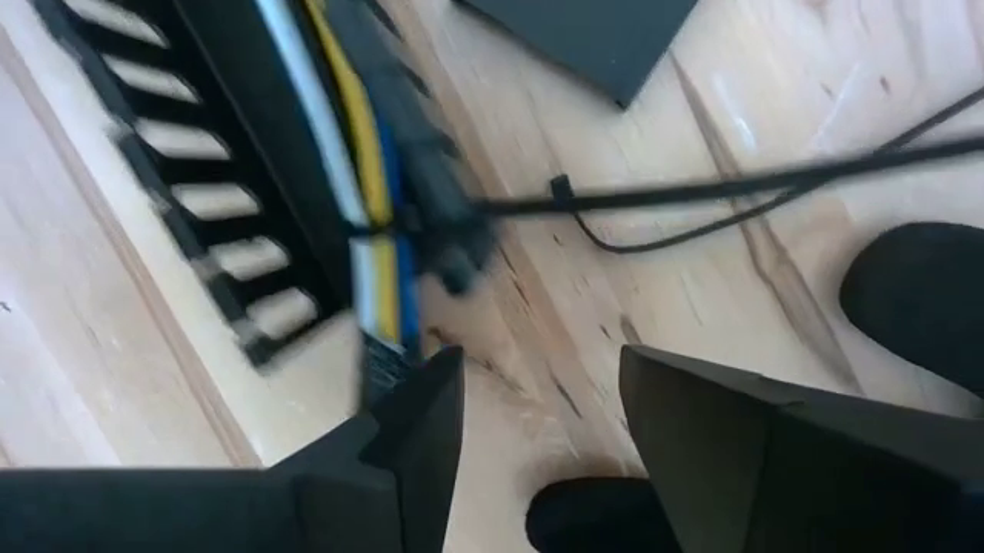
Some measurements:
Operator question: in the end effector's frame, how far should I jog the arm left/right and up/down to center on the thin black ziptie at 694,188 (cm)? Right: 3.8 cm / up: 3.4 cm.
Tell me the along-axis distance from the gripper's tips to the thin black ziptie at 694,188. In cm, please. 2.5 cm.
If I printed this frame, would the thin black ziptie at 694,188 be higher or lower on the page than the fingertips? Higher.
